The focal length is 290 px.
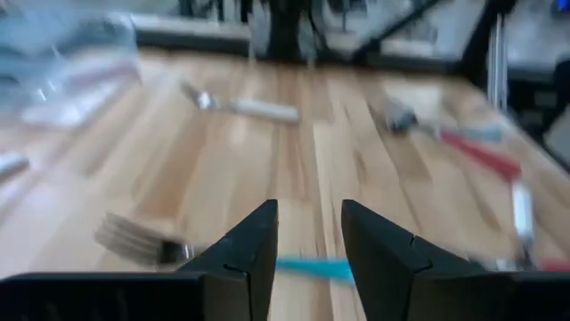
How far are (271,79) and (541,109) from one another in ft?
1.81

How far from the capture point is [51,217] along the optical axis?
241 millimetres

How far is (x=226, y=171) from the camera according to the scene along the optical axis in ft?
1.00

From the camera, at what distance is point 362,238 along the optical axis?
0.09 m

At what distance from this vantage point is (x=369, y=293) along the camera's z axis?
81 millimetres

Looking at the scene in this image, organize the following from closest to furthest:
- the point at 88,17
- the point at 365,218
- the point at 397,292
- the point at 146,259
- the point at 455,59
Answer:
the point at 397,292 → the point at 365,218 → the point at 146,259 → the point at 88,17 → the point at 455,59

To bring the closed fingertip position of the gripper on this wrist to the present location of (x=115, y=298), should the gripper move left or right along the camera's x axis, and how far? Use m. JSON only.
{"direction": "left", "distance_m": 0.031}

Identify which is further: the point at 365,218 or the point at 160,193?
the point at 160,193

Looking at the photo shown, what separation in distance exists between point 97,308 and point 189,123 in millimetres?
350

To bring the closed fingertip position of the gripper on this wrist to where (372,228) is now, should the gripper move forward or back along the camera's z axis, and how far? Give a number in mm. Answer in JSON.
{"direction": "back", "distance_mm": 30}

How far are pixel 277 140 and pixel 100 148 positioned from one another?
0.20 meters

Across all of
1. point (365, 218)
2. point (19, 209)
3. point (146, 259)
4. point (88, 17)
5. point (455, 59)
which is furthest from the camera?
point (455, 59)

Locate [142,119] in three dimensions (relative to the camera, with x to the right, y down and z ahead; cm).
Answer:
(-18.1, -5.5, 36.1)

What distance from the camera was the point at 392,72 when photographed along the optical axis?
0.55 meters

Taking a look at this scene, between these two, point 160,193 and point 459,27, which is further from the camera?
point 459,27

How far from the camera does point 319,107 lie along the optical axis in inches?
16.71

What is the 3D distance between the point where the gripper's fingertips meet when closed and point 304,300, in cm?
12.8

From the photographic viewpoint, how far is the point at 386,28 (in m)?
0.51

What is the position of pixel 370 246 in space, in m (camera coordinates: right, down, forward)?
(0.023, 0.023, 0.079)

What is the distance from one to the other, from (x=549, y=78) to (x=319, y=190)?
22.95 inches

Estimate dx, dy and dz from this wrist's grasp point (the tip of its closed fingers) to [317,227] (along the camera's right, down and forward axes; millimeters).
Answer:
(17, 39, 150)

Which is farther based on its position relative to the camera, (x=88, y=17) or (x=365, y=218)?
(x=88, y=17)

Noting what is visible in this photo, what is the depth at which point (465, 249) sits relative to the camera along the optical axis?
25.7 cm

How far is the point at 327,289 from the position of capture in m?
0.22

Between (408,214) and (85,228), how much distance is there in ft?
0.95

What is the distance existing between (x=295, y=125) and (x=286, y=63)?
20.0 centimetres

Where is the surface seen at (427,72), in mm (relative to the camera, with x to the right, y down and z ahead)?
(273, -176, 558)
